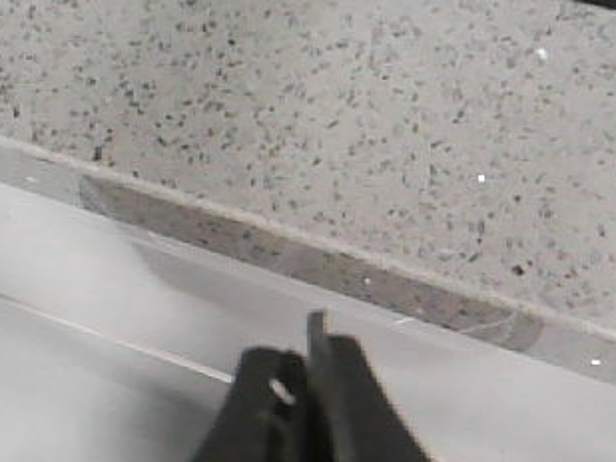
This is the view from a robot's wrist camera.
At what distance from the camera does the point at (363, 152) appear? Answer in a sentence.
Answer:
The camera is separated from the point at (363, 152) by 251 millimeters.
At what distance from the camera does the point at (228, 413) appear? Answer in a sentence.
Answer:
The camera is separated from the point at (228, 413) by 97 millimeters.
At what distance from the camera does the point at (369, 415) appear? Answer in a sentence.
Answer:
The camera is separated from the point at (369, 415) by 96 millimeters.
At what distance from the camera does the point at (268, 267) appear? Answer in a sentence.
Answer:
The camera is separated from the point at (268, 267) by 265 millimeters.
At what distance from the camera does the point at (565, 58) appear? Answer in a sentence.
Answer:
The camera is separated from the point at (565, 58) by 254 millimeters.
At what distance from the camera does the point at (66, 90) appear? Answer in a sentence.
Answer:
The camera is separated from the point at (66, 90) by 265 millimeters.
